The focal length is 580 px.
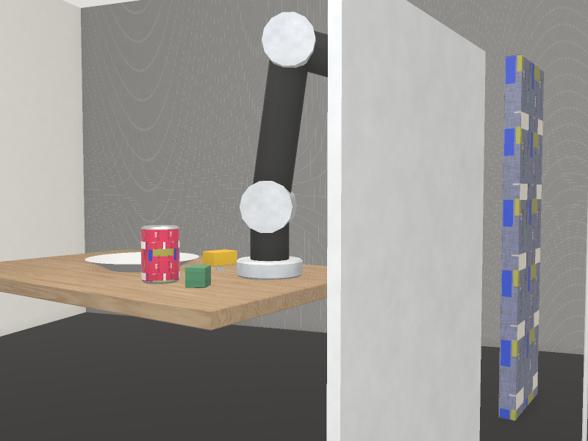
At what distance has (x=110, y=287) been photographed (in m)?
1.085

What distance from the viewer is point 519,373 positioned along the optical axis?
257.2cm

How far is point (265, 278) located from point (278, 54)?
1.474 ft

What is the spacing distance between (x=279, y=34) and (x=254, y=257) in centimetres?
45.2

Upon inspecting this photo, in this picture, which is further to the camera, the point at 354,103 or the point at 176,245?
the point at 176,245

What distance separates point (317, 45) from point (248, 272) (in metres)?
0.476

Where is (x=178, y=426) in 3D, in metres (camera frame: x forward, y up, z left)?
(2.484, -0.879, 0.491)

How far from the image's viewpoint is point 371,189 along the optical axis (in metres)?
0.783

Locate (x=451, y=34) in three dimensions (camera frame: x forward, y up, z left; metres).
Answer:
(1.011, 0.322, -0.274)

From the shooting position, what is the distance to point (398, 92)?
2.768 ft

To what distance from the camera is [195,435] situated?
94.23 inches

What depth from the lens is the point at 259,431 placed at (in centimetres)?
243.8

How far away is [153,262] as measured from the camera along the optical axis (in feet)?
3.650

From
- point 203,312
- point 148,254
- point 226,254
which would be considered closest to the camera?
point 203,312

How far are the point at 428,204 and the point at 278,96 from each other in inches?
16.04

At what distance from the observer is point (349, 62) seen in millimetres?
725

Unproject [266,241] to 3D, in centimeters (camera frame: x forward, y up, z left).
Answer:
(119.5, -4.3, 5.7)

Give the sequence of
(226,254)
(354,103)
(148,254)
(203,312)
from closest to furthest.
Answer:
1. (354,103)
2. (203,312)
3. (148,254)
4. (226,254)

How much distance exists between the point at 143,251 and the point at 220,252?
29.6 cm

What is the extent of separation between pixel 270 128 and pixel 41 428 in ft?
6.417

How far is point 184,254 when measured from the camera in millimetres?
1447

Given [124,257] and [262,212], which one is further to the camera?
[124,257]
